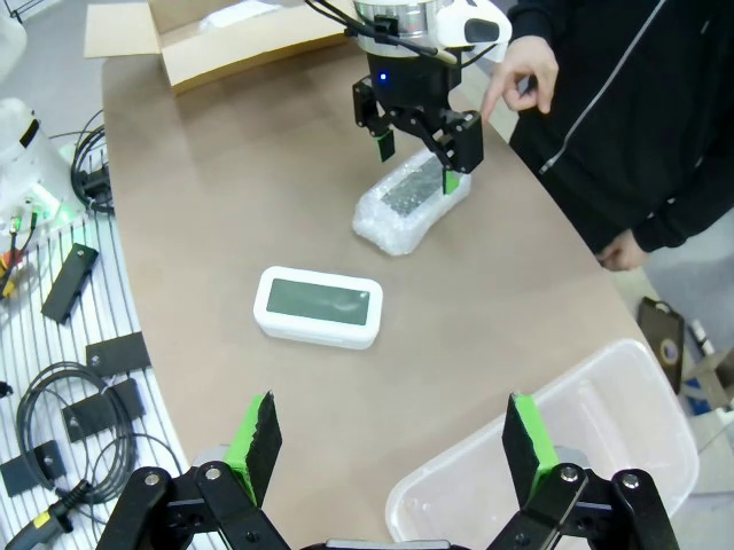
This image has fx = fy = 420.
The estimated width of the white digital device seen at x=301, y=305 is 7.7 cm.
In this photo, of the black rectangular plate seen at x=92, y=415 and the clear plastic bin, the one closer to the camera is the clear plastic bin.
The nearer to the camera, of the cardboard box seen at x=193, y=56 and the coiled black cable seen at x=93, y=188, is the cardboard box.
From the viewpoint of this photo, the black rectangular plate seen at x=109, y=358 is 56.9 cm away.
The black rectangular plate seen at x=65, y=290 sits 60.2 cm from the camera.
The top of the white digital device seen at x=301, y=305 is 4.8 cm above the table.
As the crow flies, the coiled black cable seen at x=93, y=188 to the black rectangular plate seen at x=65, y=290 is 21.4 cm.
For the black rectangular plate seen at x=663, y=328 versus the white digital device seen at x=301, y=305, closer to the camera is the white digital device.
